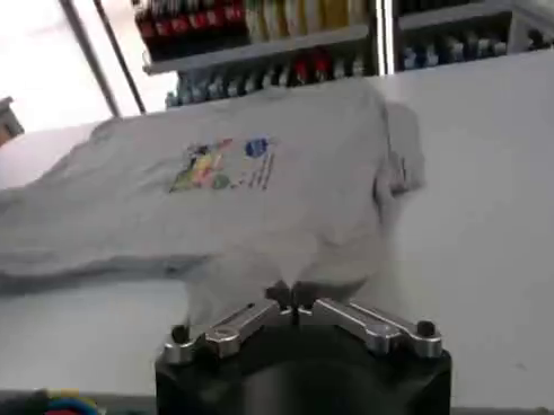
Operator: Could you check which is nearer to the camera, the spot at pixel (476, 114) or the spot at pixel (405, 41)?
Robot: The spot at pixel (476, 114).
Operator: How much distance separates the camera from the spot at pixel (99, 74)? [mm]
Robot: Roughly 2167 millimeters.
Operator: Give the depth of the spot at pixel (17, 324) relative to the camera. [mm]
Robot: It's 381 millimeters away.
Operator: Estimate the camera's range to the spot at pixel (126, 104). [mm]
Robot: Its depth is about 2309 millimeters.
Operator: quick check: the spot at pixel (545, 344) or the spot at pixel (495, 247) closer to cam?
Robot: The spot at pixel (545, 344).
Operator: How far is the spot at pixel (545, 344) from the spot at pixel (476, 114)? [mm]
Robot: About 407 millimeters apart.
